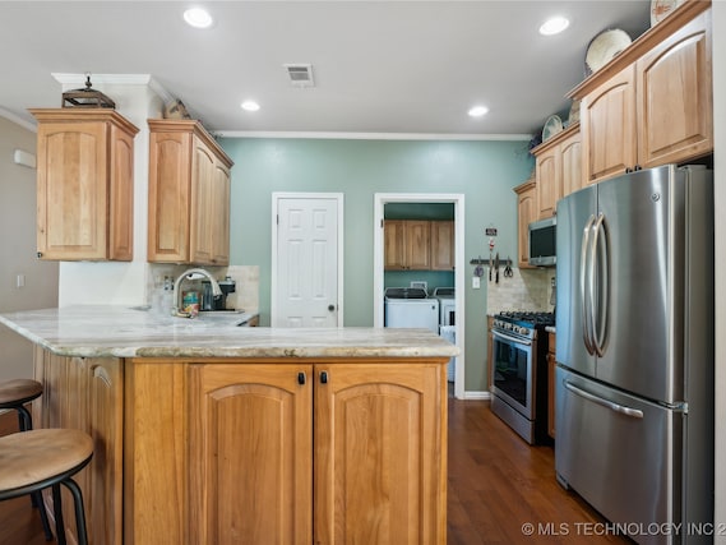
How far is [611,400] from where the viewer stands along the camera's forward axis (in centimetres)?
188

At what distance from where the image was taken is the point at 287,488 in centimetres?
130

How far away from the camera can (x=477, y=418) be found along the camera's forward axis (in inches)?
134

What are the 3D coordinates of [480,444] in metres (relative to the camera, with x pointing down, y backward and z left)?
(1.28, -2.86, -0.87)

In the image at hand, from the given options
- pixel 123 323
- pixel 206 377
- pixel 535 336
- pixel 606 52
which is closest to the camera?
pixel 206 377

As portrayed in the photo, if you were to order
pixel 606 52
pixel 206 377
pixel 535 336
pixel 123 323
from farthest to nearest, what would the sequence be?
1. pixel 535 336
2. pixel 606 52
3. pixel 123 323
4. pixel 206 377

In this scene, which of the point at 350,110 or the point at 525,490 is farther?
the point at 350,110

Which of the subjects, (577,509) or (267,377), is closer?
(267,377)

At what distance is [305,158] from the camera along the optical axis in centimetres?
382

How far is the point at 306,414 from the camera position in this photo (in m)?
1.29

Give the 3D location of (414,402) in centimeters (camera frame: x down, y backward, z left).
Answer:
(45, -132, -17)

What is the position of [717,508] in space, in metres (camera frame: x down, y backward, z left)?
(0.91, -1.53, -1.36)

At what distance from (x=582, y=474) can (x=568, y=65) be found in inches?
101

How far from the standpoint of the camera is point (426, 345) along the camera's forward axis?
133 centimetres

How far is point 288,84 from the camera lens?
283 centimetres

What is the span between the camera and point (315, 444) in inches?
51.2

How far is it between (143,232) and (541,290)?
12.0 ft

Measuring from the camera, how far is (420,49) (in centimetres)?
242

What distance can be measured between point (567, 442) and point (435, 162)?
2722mm

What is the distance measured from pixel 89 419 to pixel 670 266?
2.39 meters

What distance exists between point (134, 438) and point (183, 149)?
87.4 inches

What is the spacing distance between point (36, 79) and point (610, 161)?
12.8ft

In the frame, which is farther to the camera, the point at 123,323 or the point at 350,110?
the point at 350,110
